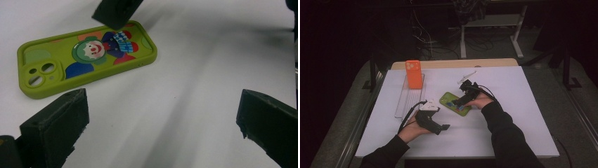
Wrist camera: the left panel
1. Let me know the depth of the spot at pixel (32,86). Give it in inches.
5.7 in
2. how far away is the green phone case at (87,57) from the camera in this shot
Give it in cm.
17.3 cm
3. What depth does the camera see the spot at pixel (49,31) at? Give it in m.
0.205 m
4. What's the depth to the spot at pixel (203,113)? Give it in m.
0.161 m
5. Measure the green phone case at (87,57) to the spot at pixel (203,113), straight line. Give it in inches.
5.6 in
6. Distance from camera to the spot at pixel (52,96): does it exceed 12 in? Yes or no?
no
